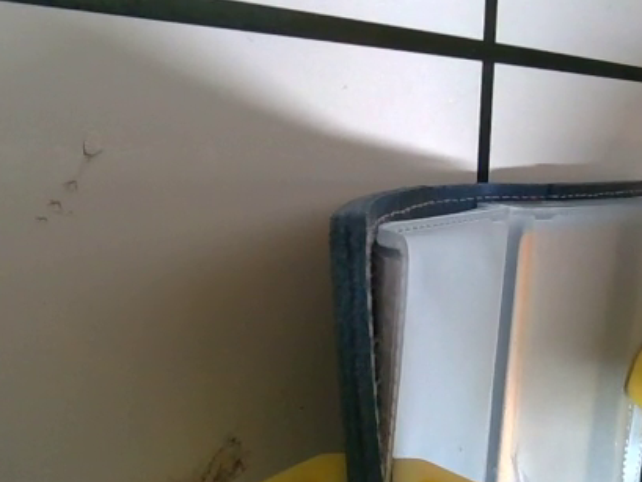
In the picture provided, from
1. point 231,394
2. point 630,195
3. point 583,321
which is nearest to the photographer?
point 231,394

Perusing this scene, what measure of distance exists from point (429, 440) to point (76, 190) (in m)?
0.070

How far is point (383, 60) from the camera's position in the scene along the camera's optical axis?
10.8cm

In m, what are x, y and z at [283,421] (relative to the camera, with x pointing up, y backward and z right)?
(-0.031, -0.106, -0.006)

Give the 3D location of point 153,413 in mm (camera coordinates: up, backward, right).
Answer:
(-25, -91, -24)

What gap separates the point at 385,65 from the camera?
0.109 meters

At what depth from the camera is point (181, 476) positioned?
95 millimetres

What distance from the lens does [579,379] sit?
14.1 centimetres

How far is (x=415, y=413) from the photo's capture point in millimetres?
103

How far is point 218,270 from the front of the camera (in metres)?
0.094

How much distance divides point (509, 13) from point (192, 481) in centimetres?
10.7

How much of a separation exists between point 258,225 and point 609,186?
0.107 metres

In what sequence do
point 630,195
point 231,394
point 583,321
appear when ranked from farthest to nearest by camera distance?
point 630,195 > point 583,321 > point 231,394

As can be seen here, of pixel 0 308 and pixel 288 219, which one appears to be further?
pixel 288 219

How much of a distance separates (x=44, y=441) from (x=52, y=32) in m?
0.051

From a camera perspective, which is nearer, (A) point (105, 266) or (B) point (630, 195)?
(A) point (105, 266)

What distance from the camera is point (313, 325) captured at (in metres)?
0.107

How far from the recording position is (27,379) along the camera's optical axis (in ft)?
0.261

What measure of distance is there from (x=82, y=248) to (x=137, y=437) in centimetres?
2.9

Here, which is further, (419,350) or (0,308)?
(419,350)

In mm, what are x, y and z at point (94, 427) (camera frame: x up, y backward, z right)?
(-26, -86, -31)

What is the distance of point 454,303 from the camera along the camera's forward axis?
0.107 metres
